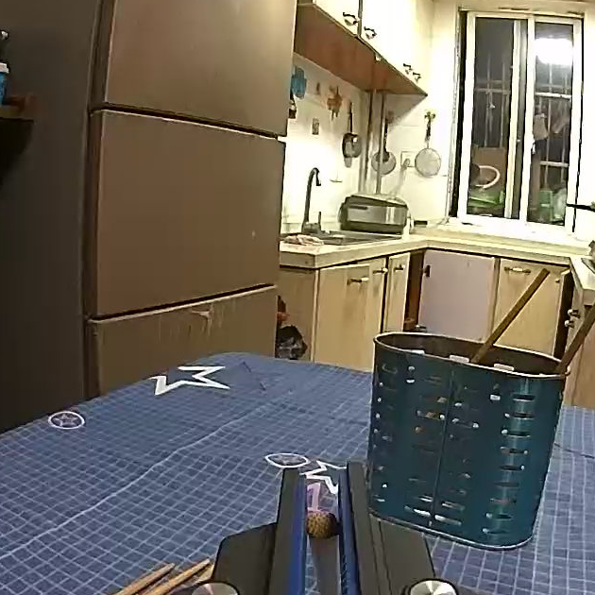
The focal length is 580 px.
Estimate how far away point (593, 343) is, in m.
1.48
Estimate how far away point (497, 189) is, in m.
3.43
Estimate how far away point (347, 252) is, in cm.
201.0
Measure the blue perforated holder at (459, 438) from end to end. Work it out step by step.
Physical size ≈ 15.6 cm
Opposite edges: (439, 534), (473, 343)
Size in the image = sqrt((473 - 439)^2 + (534 - 343)^2) = 194 px
